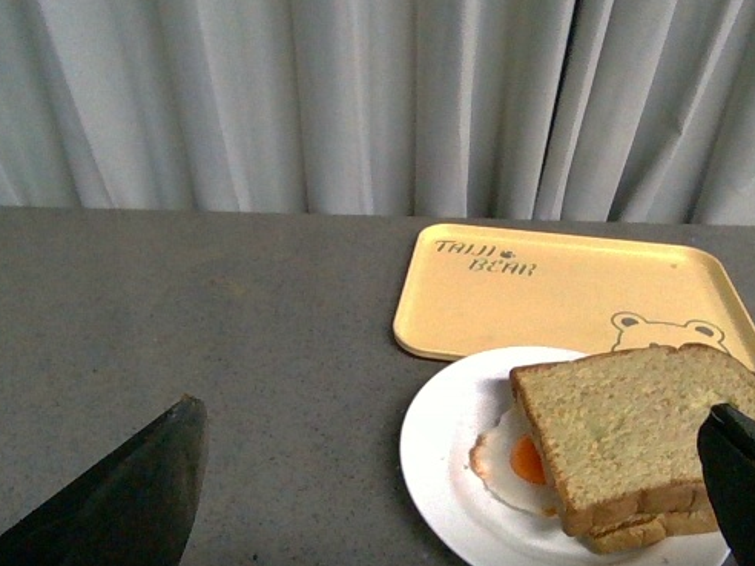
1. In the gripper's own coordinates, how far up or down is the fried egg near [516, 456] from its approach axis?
216 millimetres down
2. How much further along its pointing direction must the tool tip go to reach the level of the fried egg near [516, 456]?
206 millimetres
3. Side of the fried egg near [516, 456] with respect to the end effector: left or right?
right
